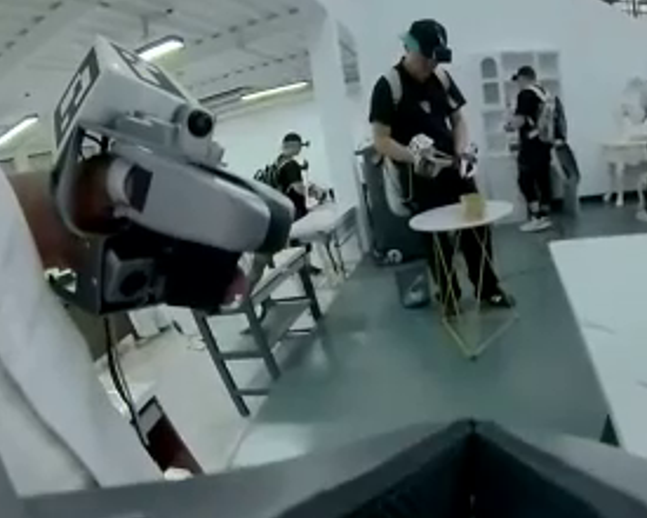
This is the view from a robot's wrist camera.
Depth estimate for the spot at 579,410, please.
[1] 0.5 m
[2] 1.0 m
2
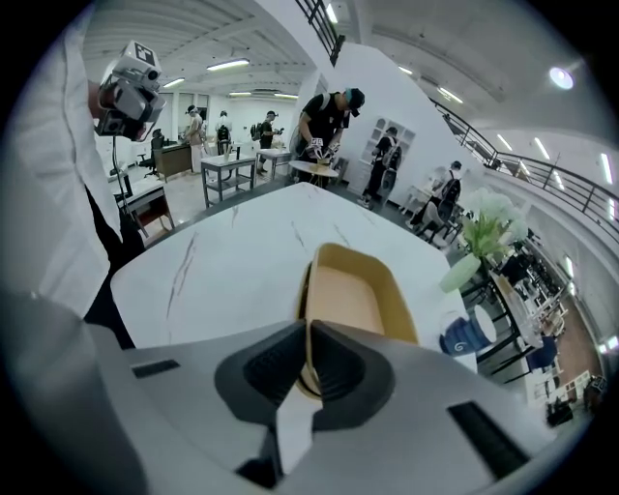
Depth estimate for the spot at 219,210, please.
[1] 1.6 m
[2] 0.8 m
1
